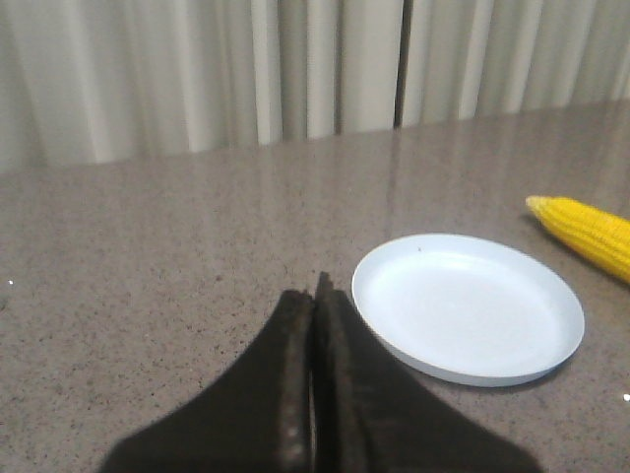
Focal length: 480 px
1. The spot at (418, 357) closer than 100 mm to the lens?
No
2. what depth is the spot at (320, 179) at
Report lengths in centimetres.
Around 65.5 cm
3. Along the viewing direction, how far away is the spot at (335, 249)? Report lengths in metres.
Around 0.497 m
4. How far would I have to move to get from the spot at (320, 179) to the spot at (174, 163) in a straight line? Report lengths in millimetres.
Around 220 mm
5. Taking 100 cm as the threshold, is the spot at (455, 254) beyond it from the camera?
No
